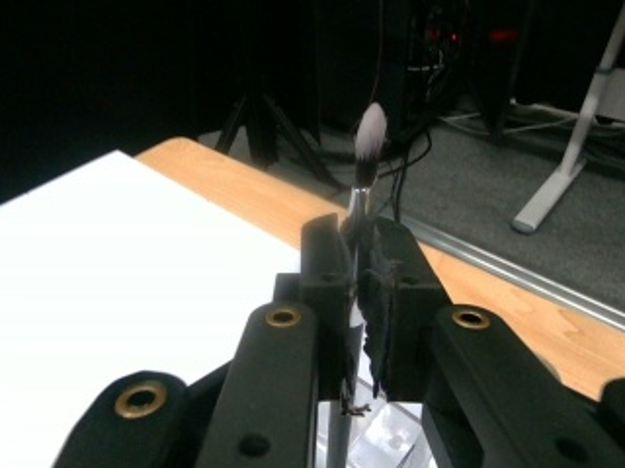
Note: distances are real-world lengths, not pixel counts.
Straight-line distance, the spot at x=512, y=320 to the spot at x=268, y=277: 214 mm.
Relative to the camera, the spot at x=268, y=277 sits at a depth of 386 mm.
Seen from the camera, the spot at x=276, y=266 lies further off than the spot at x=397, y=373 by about 318 mm.
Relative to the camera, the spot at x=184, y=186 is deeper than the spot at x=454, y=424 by 438 mm.
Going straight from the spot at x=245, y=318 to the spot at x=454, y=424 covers 298 mm.
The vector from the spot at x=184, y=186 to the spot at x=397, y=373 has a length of 466 mm.
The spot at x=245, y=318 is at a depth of 352 mm.
